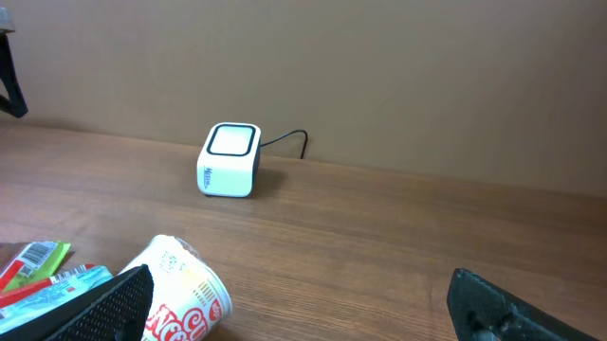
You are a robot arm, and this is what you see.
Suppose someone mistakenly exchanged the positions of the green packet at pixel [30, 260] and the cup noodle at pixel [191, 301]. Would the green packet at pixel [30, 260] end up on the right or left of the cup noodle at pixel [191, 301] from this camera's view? right
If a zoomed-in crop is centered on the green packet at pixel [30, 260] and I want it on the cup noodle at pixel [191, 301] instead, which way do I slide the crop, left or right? right
